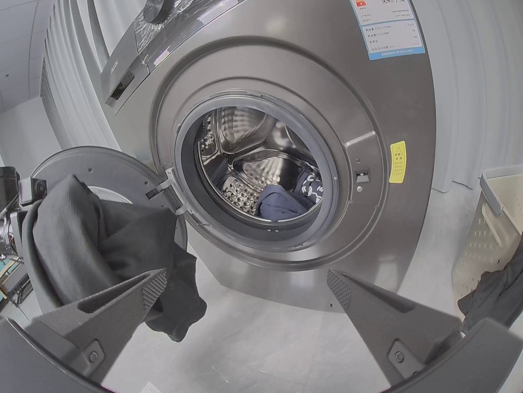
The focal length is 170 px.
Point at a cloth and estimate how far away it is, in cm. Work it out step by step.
Pixel: (276, 204)
Opposite edges: (275, 220), (290, 192)
Size in the image = sqrt((290 - 275)**2 + (220 - 192)**2) = 32 px
Actual size ~ 8.0 cm
Depth = focal length * actual size / size in the image = 170 * 8.0 / 32 = 42.5 cm
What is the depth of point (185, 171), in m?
0.373
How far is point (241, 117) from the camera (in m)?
0.557
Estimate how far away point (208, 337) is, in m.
0.474
